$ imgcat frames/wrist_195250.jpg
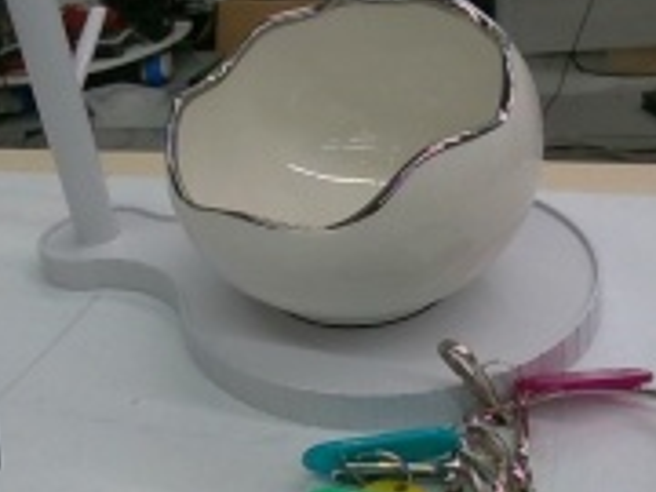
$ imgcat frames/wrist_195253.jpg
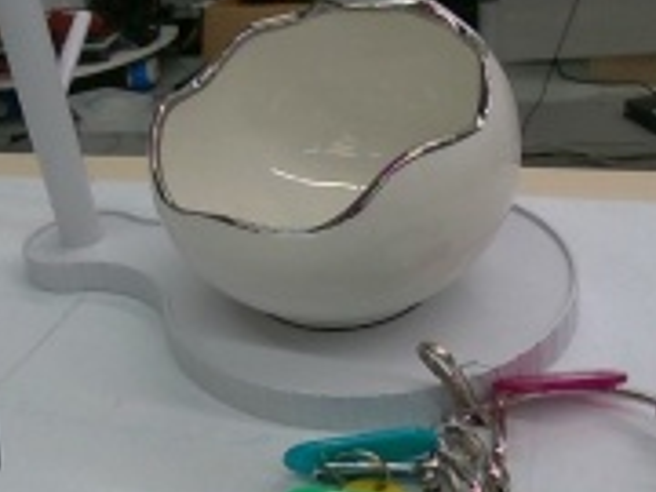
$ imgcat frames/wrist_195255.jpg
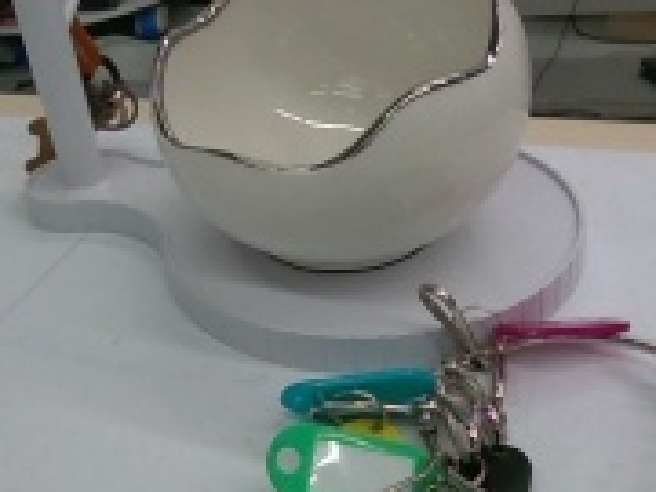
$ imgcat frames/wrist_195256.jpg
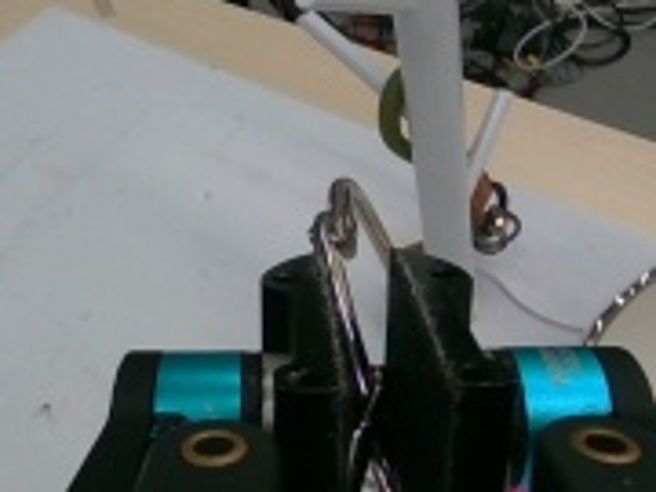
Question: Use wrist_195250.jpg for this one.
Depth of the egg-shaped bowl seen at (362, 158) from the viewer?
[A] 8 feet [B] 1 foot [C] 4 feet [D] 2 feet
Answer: [B] 1 foot

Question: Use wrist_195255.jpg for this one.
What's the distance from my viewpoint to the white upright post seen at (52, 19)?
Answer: 1 foot

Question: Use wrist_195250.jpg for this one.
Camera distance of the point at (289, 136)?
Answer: 1 foot

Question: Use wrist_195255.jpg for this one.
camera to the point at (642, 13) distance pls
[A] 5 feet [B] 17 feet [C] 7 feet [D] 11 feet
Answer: [C] 7 feet

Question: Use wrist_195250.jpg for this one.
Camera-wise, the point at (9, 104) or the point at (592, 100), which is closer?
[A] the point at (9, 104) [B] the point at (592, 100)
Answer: [B] the point at (592, 100)

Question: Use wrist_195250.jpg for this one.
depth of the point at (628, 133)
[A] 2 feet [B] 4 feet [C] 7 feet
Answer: [C] 7 feet

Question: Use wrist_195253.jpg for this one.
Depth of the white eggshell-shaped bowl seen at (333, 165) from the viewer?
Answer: 1 foot

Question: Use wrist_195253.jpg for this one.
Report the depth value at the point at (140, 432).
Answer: 1 foot

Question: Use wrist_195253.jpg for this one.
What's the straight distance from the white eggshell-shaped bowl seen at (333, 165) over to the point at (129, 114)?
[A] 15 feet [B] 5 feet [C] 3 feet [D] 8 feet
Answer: [D] 8 feet

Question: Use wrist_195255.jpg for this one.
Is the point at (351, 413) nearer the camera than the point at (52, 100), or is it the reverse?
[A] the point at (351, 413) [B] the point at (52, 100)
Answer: [A] the point at (351, 413)

